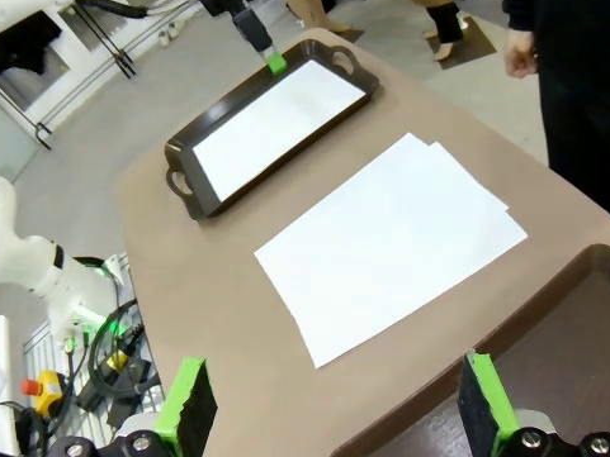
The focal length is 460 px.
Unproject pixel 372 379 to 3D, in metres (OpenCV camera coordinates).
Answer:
(0.074, 0.169, 0.491)

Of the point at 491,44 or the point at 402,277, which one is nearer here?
the point at 402,277

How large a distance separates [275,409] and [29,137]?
190.37 inches

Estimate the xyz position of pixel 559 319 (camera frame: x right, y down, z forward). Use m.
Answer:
(0.265, 0.096, 0.422)

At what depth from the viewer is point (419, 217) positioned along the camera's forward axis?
0.582 meters

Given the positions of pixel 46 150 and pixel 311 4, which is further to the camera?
pixel 46 150

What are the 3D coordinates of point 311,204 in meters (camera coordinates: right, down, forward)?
(0.009, -0.036, 0.681)

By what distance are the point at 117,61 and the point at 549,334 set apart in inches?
178.36

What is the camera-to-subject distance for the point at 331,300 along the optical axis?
0.573m

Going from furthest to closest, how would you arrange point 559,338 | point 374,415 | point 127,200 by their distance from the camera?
point 127,200 > point 374,415 > point 559,338

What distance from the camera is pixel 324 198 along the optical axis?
26.67 inches

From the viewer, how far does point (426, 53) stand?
2.149m

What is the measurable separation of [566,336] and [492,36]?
80.77 inches

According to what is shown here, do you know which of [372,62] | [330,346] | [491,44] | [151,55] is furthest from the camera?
[151,55]

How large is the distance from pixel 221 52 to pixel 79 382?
3.020m

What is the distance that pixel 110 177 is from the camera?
3022mm

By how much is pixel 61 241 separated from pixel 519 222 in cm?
311.0

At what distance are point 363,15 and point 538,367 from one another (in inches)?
105.33

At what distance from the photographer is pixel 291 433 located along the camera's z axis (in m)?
0.496

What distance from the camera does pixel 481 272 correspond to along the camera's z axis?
0.500 metres

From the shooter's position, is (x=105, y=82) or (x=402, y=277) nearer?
(x=402, y=277)

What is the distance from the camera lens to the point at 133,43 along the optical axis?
13.465 ft

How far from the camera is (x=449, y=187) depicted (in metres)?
0.585
